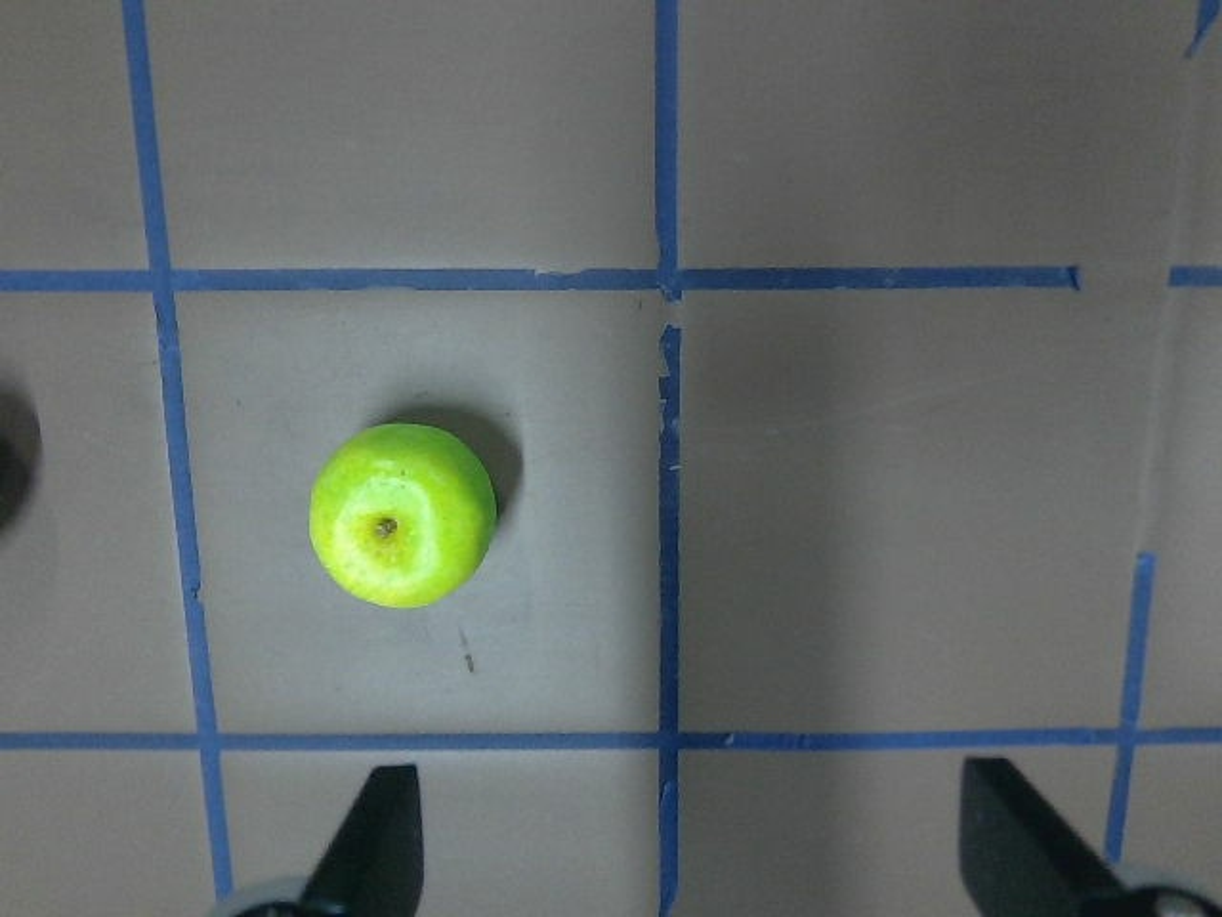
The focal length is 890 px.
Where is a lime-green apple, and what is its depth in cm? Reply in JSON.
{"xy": [401, 501], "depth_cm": 37.5}
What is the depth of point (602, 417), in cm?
42.9
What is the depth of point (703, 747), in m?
0.465
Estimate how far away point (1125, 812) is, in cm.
47.4
